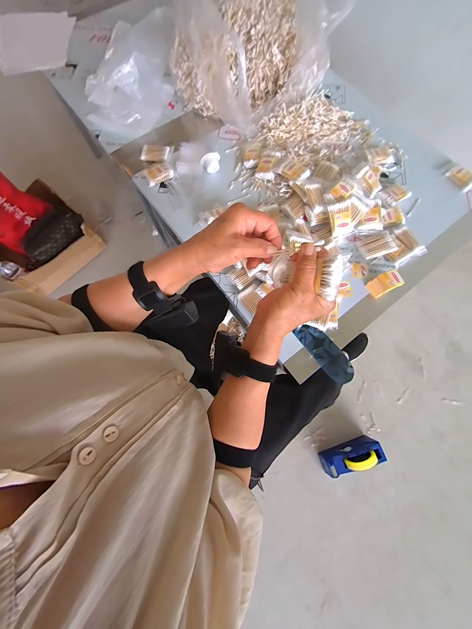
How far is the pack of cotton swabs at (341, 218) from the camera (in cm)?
56.4
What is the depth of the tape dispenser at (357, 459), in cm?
81.3
